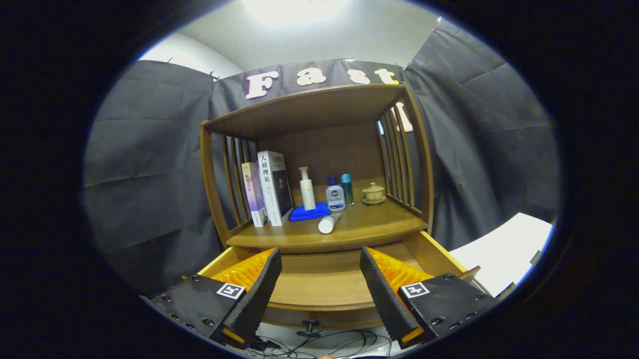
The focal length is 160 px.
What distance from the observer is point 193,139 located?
0.795 metres

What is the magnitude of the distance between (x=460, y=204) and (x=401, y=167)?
72.7 centimetres

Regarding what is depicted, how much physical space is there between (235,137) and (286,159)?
22.8 centimetres

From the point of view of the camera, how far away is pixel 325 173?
62.0 centimetres

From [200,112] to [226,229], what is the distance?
115.9 centimetres

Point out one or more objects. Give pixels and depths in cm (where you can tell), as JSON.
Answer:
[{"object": "white pump bottle", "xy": [307, 189], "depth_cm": 52.8}, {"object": "white hardback", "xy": [270, 189], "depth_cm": 44.0}, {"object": "saucer", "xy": [375, 202], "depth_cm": 49.8}, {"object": "blue cap", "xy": [333, 181], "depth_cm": 51.1}, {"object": "pulled-out wooden drawer", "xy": [324, 279], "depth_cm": 31.8}, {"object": "small dark knob", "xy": [309, 326]}]

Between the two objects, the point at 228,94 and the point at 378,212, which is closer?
the point at 378,212

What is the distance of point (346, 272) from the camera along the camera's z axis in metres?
0.331

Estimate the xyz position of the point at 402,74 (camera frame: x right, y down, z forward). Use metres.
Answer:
(0.759, -1.242, 1.078)

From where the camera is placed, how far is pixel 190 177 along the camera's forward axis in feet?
2.424

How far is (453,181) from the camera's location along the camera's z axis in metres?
0.781

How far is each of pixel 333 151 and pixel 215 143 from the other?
0.768m

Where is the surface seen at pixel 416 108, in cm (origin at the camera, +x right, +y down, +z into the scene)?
(20.6, -19.8, 28.4)

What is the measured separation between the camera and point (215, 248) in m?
0.743

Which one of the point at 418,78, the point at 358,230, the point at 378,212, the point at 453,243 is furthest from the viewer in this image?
the point at 418,78

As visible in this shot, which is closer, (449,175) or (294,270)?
(294,270)

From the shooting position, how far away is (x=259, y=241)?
1.099 feet

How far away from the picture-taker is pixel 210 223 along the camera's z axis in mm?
774
